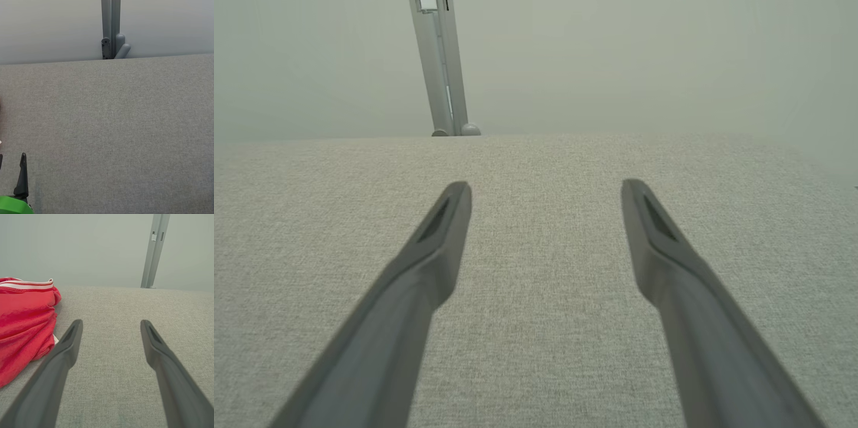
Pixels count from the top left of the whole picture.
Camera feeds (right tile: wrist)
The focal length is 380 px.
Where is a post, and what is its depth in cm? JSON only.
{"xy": [432, 25], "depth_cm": 70.3}
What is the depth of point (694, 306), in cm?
6.9
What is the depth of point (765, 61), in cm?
72.1
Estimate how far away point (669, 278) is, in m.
0.076
